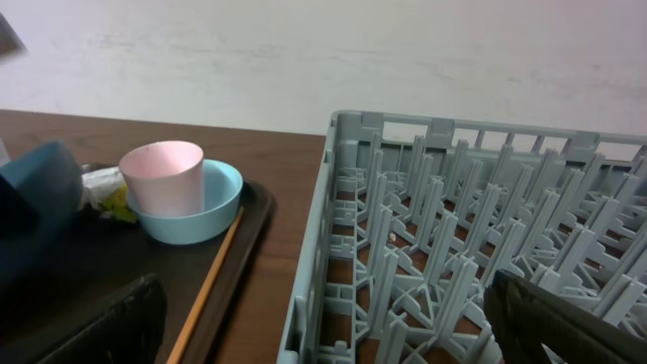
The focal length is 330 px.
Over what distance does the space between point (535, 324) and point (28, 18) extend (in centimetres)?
80.6

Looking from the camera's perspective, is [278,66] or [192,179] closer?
[192,179]

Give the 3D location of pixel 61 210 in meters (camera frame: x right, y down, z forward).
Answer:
(-0.195, 0.023, 0.245)

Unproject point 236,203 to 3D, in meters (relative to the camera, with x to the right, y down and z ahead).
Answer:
(-0.093, 0.026, 0.363)

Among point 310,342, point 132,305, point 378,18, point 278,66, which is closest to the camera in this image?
point 132,305

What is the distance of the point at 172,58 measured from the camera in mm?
576

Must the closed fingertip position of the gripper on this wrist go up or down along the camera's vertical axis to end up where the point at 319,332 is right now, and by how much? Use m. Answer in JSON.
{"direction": "down", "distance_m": 0.080}

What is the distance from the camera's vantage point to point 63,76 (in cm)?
61.0

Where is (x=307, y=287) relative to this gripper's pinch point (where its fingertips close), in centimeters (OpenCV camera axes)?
(-0.7, 2.4, 8.5)

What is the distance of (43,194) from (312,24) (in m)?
0.438

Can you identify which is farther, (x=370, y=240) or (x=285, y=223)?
(x=285, y=223)

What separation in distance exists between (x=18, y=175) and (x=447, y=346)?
33.0 centimetres

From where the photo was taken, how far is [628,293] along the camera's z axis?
21.3 cm

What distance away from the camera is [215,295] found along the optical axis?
0.948 feet

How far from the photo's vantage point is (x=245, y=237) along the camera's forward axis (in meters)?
0.357

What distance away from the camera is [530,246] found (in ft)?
1.086

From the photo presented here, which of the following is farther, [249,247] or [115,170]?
[115,170]

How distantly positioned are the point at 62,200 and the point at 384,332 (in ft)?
0.877

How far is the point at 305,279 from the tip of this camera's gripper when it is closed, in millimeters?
90

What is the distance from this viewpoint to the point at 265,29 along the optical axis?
54.1cm

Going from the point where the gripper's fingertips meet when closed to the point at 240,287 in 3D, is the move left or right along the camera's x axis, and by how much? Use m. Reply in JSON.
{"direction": "left", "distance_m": 0.075}

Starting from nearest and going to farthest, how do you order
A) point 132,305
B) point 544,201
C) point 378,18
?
point 132,305, point 544,201, point 378,18

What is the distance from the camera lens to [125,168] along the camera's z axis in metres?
0.311

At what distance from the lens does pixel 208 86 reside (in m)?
0.595

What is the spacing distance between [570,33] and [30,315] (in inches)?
29.18

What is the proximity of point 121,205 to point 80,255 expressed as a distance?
0.215 ft

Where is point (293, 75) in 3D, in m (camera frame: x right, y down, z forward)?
(-0.047, -0.183, 0.571)
